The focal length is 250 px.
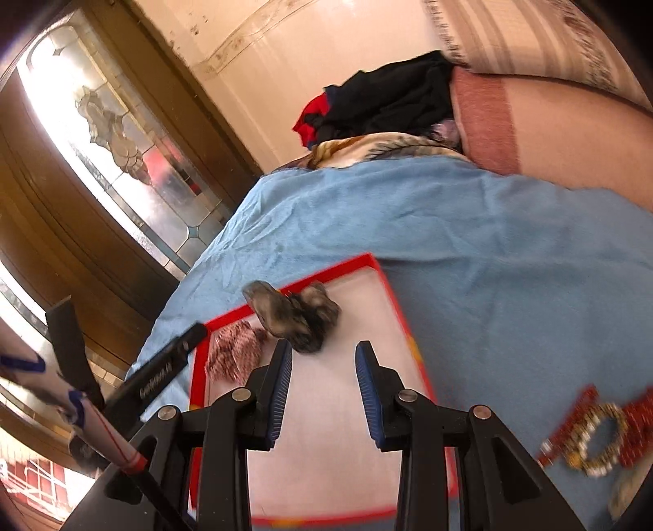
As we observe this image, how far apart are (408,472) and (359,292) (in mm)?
245

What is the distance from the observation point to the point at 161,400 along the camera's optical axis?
318mm

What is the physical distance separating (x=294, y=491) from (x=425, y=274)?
0.261 metres

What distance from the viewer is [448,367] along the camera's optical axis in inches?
7.62

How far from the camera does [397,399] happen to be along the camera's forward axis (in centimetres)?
7.5

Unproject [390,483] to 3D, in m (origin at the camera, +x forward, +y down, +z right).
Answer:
(0.146, 0.160, 0.055)

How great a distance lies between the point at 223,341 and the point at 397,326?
0.660 feet

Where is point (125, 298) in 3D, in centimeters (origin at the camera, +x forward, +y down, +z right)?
(67.2, 5.6, -68.6)

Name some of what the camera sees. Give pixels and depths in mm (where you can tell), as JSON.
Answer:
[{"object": "grey scrunchie", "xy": [296, 315], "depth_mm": 231}, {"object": "red beaded bracelet", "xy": [600, 439]}]

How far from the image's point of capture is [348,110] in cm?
50.3

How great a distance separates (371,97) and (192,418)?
0.626 m

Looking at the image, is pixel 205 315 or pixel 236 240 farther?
pixel 236 240

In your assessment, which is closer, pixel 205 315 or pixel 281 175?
pixel 205 315

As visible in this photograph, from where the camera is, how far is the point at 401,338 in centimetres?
22.9

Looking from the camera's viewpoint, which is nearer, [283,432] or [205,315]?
[283,432]

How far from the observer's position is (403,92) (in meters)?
0.413

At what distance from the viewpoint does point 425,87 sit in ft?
1.241

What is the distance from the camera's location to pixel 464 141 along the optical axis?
36.9 cm
